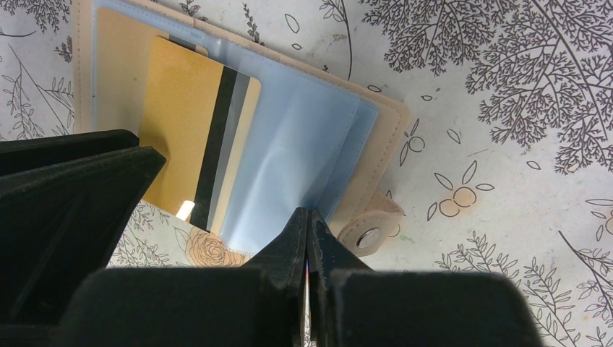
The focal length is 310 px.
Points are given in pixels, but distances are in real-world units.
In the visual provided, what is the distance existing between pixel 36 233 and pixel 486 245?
0.179m

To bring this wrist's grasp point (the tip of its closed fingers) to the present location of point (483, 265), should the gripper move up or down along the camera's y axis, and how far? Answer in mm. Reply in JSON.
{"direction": "down", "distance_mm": 23}

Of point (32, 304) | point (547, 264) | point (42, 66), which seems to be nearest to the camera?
point (32, 304)

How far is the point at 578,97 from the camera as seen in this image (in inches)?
4.45

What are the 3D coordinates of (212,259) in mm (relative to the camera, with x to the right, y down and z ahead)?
(-57, 48, 184)

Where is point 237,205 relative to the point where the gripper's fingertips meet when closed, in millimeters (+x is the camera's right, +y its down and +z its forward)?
(-35, -4, 6)

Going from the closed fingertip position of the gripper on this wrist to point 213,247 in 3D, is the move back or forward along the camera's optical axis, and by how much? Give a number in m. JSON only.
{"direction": "forward", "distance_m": 0.031}

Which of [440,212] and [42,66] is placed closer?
[440,212]

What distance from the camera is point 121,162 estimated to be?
0.129 m

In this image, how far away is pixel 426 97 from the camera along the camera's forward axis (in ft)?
0.413

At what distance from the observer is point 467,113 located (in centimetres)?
12.4

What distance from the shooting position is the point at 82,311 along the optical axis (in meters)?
0.031

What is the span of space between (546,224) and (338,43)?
11.5 centimetres

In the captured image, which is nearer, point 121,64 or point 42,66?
point 121,64

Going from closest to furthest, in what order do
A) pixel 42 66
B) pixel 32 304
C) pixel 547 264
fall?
1. pixel 32 304
2. pixel 547 264
3. pixel 42 66

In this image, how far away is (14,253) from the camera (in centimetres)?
10.5

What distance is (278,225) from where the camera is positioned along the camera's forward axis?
0.154 m

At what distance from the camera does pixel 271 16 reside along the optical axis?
0.130 metres

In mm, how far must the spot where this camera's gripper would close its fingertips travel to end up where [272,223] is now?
19

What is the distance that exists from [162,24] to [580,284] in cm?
21.5

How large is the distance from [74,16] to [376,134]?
0.159 m

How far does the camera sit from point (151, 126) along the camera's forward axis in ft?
0.496

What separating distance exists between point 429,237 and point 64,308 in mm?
159

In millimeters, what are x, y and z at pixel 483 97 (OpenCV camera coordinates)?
(68, -31, 121)

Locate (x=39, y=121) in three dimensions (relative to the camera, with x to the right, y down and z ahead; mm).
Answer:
(-159, -33, 182)

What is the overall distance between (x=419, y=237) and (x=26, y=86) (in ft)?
0.751

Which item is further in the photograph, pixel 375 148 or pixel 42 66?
pixel 42 66
